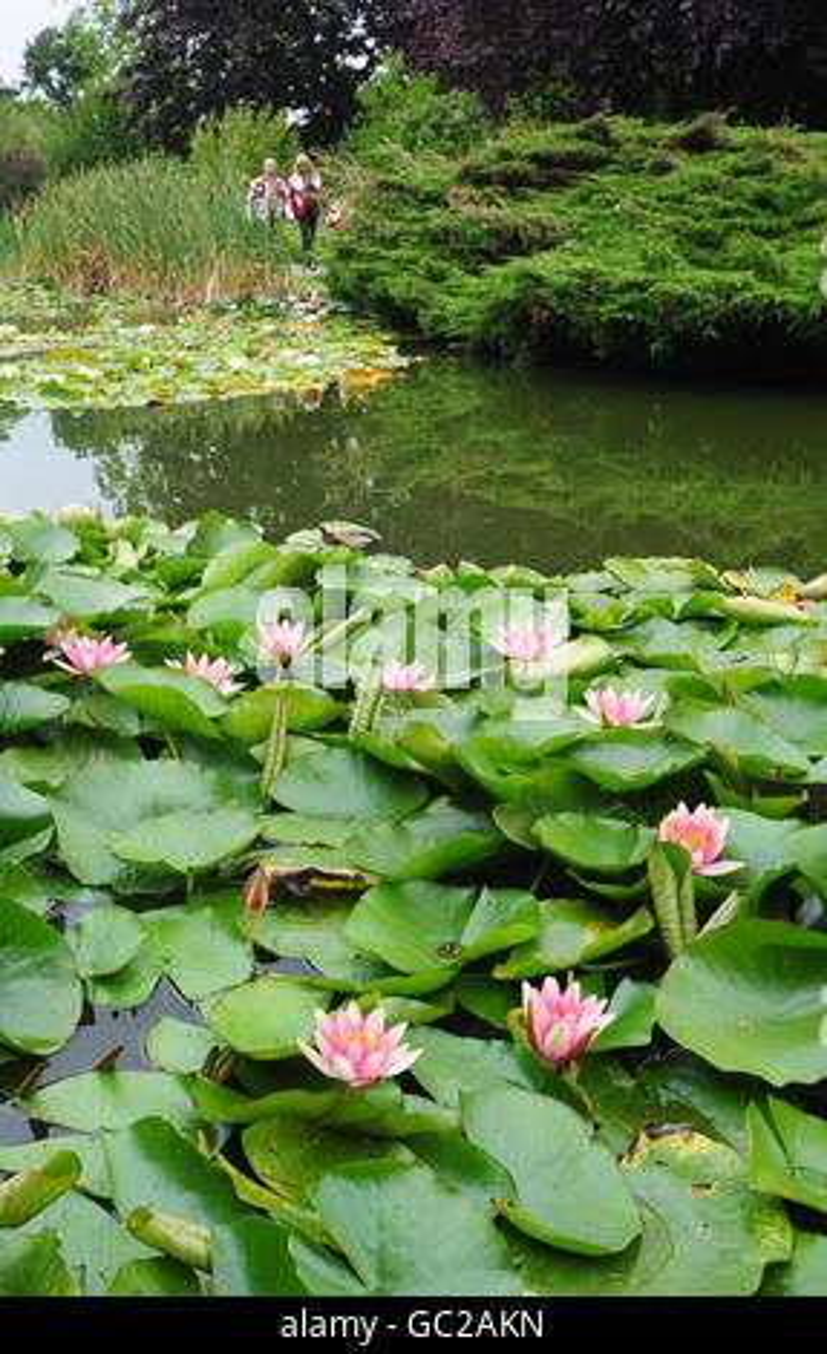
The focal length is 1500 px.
> Along its longest axis, how long is the pink water lily flower near (358, 1047)?
It's 0.11 meters long.
> Find the distance between the green lily pad near (675, 1228) and the camera.
About 1.40 meters from the camera.
> Estimate the distance from the camera to the pink water lily flower near (358, 1047).
1.41 meters.
> Could you tell me how far apart the pink water lily flower near (358, 1047) and the green lily pad near (675, 1228) really are?
The distance is about 0.34 meters.
